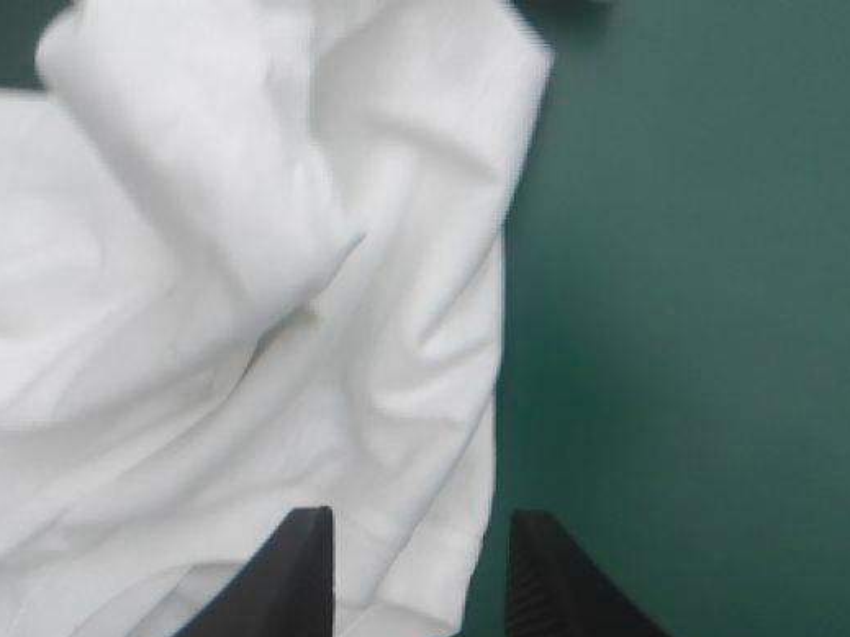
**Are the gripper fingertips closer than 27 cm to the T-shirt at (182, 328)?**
Yes.

